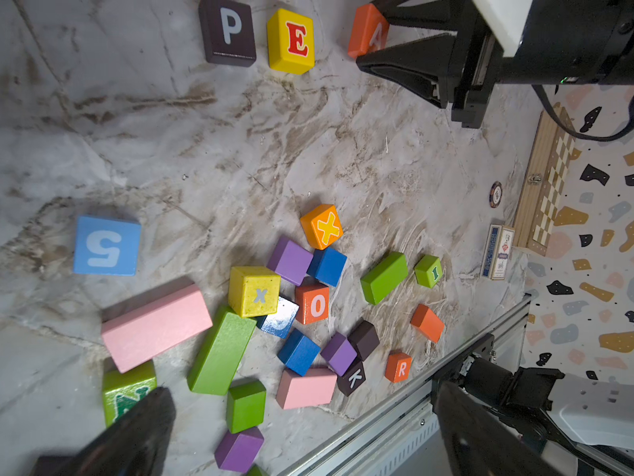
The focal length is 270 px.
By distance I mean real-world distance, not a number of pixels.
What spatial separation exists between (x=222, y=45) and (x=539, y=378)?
1.827ft

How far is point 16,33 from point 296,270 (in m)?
0.20

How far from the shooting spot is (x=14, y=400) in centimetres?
14.4

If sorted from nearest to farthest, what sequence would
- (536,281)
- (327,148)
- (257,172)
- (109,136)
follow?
(109,136) → (257,172) → (327,148) → (536,281)

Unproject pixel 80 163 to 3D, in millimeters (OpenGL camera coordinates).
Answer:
(-136, 40, -148)

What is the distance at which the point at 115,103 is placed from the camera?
0.15m

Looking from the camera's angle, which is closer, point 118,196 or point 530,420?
point 118,196

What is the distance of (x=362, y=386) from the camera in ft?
1.08

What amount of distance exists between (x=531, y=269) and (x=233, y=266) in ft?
2.41

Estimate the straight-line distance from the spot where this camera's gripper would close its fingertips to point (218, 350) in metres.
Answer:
0.13

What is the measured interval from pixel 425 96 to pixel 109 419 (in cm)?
30.6

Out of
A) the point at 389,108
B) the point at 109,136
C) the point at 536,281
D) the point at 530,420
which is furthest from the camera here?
the point at 536,281

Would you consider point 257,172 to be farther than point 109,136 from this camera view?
Yes

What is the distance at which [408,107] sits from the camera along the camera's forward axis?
302 millimetres

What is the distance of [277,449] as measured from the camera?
0.868 feet

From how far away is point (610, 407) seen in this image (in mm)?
334

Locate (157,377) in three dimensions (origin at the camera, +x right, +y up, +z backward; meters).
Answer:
(-0.117, -0.096, -0.187)

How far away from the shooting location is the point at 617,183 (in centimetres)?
54.6

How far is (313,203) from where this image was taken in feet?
0.81

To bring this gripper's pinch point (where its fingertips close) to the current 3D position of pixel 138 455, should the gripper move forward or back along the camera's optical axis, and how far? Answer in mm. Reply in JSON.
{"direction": "back", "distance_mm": 21}

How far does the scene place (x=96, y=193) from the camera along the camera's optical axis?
15.4cm

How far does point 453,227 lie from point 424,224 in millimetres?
73

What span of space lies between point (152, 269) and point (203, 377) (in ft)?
0.27

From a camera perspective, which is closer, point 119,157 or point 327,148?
point 119,157

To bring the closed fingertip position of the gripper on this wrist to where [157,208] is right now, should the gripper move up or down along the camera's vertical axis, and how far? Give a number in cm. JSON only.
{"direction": "up", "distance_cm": 7.1}

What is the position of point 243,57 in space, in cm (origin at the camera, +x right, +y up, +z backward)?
(-4.9, 11.3, -17.9)

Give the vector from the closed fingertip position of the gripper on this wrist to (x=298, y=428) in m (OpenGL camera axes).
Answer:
(-0.015, -0.136, -0.184)
